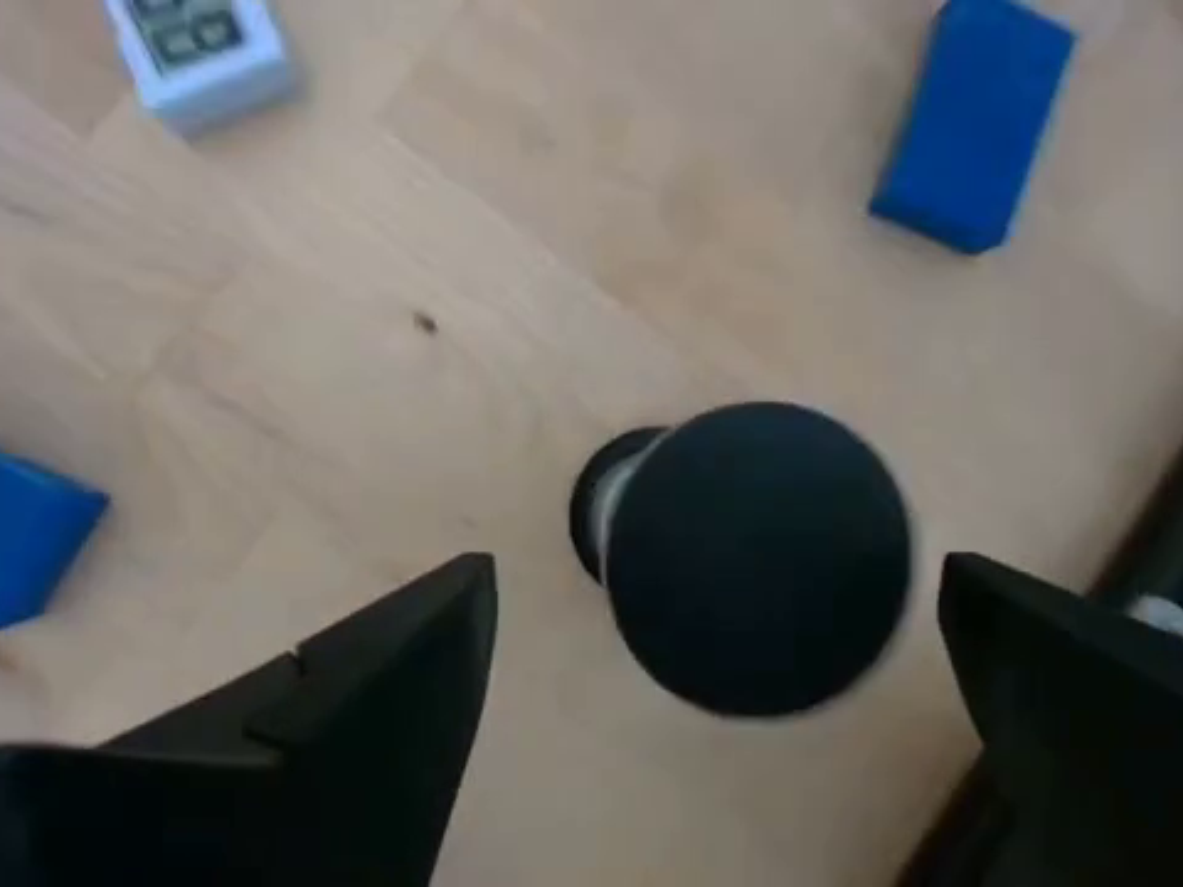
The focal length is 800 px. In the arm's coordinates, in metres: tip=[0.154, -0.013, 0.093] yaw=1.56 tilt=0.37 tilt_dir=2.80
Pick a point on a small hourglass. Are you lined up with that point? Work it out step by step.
Small hourglass: pixel (757, 555)
Going straight down, the gripper lands at: (717, 581)
Gap right in the image: about 0.002 m
Gap up in the image: about 0.005 m
Image right, in the arm's axes = (cos(yaw), sin(yaw)) = (cos(1.56), sin(1.56)) = (0.011, 1.000)
Image up, in the arm's axes = (-sin(yaw), cos(yaw)) = (-1.000, 0.011)
Move = gap right * image right + gap up * image up = 0.002 * (0.011, 1.000) + 0.005 * (-1.000, 0.011) = (-0.005, 0.002) m
New position = tip + move = (0.154, -0.013) + (-0.005, 0.002) = (0.149, -0.011) m
Distance to move = sqrt((-0.005)^2 + 0.002^2) = 0.005 m
Lined up (within 0.02 m)? 0.005 < 0.02, so yes
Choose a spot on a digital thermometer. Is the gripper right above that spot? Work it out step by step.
Digital thermometer: pixel (200, 50)
Going straight down, the gripper lands at: (717, 581)
Gap right in the image: about -0.105 m
Gap up in the image: about 0.111 m
Image right, in the arm's axes = (cos(yaw), sin(yaw)) = (cos(1.56), sin(1.56)) = (0.011, 1.000)
Image up, in the arm's axes = (-sin(yaw), cos(yaw)) = (-1.000, 0.011)
Move = gap right * image right + gap up * image up = -0.105 * (0.011, 1.000) + 0.111 * (-1.000, 0.011) = (-0.112, -0.104) m
New position = tip + move = (0.154, -0.013) + (-0.112, -0.104) = (0.042, -0.117) m
Distance to move = sqrt((-0.112)^2 + (-0.104)^2) = 0.153 m
Lined up (within 0.02 m)? 0.153 >= 0.02, so no
